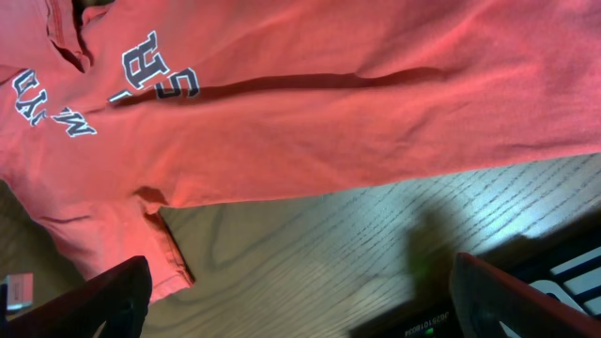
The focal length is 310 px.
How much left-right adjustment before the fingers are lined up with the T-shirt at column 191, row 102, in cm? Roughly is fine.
10 cm to the left.
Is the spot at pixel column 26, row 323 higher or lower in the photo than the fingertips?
Lower.
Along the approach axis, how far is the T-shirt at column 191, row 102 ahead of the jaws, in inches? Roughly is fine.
8 in.
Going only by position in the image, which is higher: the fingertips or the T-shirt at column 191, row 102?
The T-shirt at column 191, row 102.
